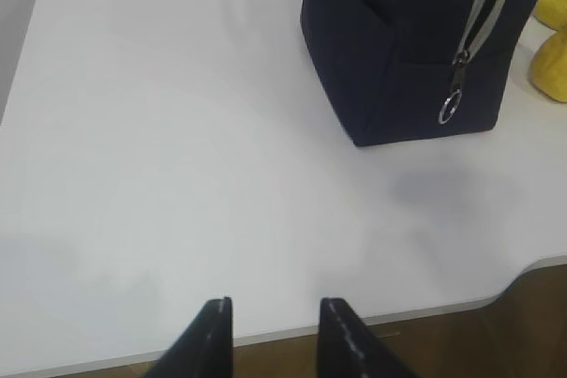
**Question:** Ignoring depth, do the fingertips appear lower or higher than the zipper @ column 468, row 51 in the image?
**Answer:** Lower.

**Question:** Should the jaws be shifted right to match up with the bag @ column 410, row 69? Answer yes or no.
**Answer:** Yes.

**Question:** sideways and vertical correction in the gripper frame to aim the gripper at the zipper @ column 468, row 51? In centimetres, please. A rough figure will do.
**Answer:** 16 cm right, 6 cm up.

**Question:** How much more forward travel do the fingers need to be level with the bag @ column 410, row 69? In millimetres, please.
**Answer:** Approx. 289 mm.

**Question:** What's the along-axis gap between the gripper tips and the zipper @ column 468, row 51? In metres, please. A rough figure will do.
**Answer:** Approx. 0.29 m.

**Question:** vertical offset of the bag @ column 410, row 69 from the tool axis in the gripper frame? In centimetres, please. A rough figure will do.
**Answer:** 4 cm up.

